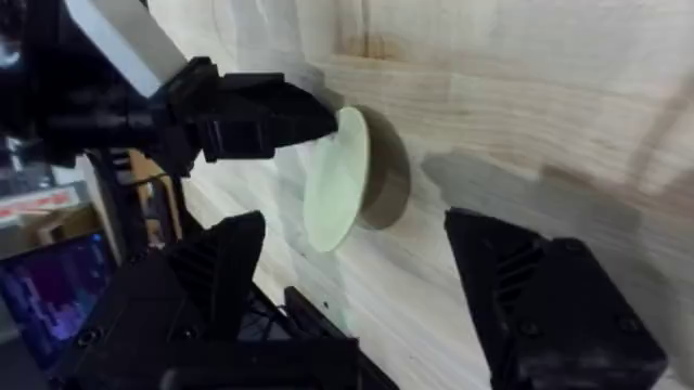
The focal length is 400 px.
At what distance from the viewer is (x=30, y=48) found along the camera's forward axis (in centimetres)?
28.4

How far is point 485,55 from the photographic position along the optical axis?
0.698 ft

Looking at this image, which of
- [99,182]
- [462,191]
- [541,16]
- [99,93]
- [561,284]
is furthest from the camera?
[99,182]

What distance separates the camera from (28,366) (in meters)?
1.590

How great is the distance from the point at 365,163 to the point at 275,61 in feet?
0.574

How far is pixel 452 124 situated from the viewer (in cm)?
24.1

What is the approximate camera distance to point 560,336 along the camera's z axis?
0.110 metres

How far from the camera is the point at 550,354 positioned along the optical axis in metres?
0.105

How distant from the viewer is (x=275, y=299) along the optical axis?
0.565 meters

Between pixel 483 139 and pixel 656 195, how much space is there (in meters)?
0.086

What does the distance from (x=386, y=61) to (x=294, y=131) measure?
0.283 feet

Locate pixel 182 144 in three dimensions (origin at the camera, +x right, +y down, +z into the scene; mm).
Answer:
(-123, -33, 289)

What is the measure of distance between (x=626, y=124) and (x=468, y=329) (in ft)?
0.551

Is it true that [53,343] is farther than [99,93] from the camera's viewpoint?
Yes

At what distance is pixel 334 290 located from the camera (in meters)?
0.417

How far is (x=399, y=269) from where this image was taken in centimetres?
31.9

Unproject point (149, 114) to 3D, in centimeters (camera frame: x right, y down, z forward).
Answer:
(-15.4, -5.7, 30.0)

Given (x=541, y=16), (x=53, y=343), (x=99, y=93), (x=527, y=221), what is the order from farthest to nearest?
(x=53, y=343)
(x=99, y=93)
(x=527, y=221)
(x=541, y=16)

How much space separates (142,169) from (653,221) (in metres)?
1.641

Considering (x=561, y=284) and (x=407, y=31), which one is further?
(x=407, y=31)

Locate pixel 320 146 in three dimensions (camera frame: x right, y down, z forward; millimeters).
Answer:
(-27, -37, 346)

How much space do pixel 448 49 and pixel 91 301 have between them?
1.878 m

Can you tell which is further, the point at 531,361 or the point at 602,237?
the point at 602,237
